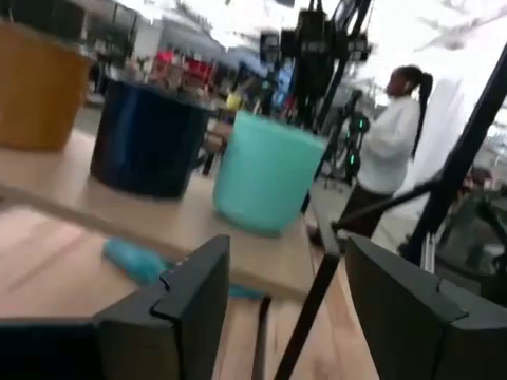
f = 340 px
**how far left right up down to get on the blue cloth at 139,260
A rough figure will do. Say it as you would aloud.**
left by one hundred seventy-five millimetres, down by one hundred eighty-four millimetres

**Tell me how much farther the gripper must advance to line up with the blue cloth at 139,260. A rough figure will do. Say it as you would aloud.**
two hundred ninety-nine millimetres

